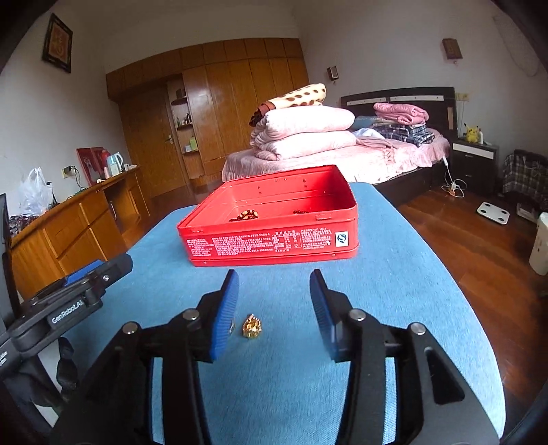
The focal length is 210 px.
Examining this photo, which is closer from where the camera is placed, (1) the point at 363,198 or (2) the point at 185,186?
(1) the point at 363,198

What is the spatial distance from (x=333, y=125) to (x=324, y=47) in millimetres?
2761

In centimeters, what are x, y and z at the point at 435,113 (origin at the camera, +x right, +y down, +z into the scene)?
(177.8, -123.3, 156.7)

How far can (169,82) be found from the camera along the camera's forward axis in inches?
106.06

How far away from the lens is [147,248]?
39.7 centimetres

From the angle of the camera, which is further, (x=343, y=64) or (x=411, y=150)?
(x=343, y=64)

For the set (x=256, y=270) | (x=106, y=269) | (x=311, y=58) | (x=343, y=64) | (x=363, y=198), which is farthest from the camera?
(x=311, y=58)

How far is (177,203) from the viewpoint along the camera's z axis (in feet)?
9.120

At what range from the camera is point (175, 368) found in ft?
0.153

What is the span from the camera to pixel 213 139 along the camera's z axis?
10.473ft

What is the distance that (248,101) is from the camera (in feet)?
10.364

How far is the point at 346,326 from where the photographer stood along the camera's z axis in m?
0.070

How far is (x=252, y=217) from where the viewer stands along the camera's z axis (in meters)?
0.360

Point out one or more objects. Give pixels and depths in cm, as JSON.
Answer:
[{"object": "bed", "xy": [343, 151], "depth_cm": 124.8}, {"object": "blue cloth", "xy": [394, 274], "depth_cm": 20.6}, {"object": "small gold ornament", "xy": [252, 328], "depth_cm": 18.0}]

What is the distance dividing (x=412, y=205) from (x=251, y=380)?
1.657m

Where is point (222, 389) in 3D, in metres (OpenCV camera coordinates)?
(-0.043, 0.135, 0.129)

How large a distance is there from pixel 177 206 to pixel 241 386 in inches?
113.21

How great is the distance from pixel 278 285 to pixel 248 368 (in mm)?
107
